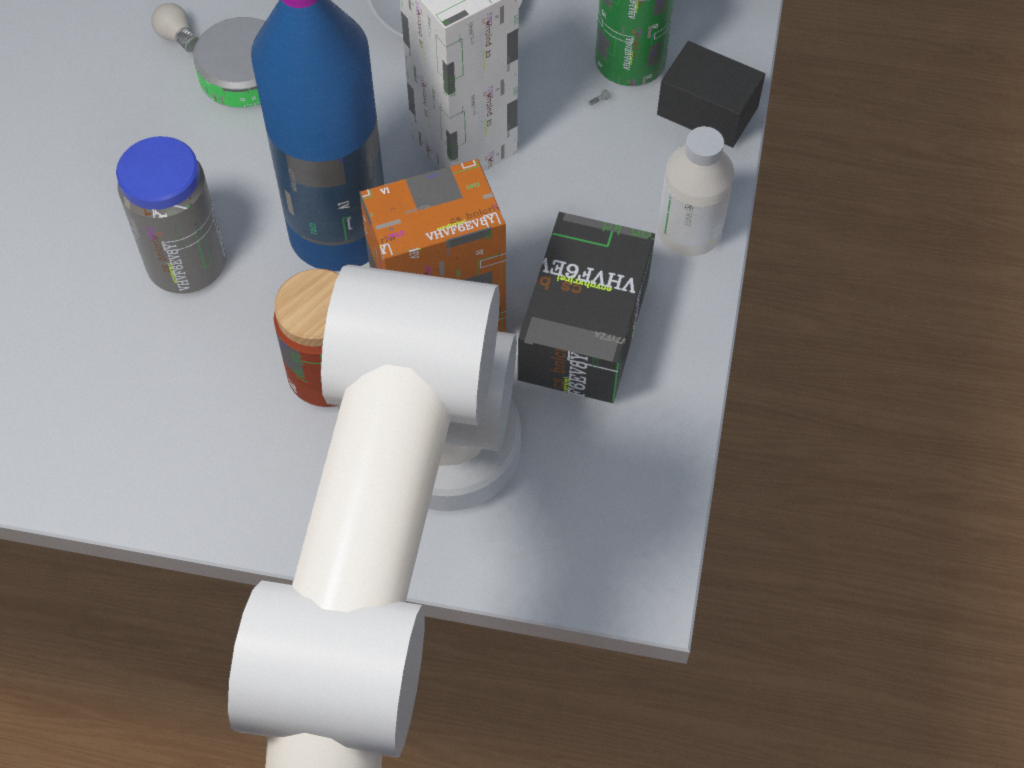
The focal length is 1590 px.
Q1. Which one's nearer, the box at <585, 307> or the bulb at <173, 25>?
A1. That's the box.

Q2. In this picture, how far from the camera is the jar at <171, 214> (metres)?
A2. I'd say 1.26 metres.

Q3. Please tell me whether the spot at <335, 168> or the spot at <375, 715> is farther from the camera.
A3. The spot at <335, 168> is farther.

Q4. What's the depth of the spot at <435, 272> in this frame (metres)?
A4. Depth: 1.21 metres.

